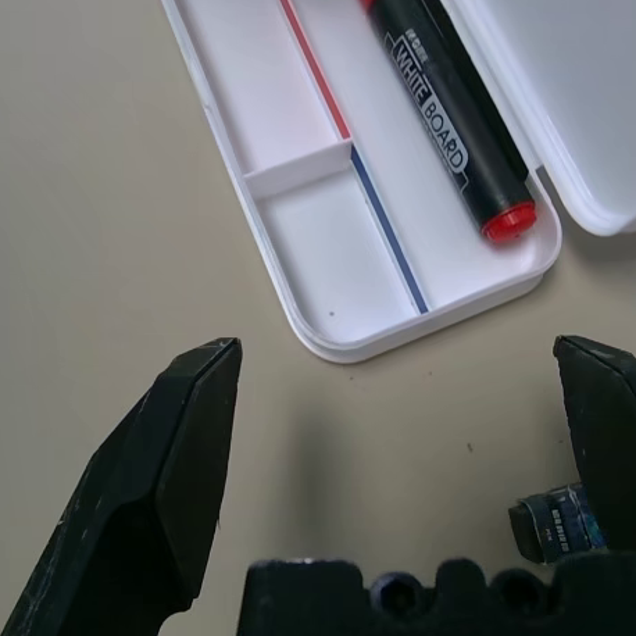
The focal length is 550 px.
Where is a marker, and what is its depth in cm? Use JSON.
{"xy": [499, 202], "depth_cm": 16.4}
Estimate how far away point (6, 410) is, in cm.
16.1
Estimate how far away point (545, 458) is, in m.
0.162
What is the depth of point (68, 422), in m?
0.161
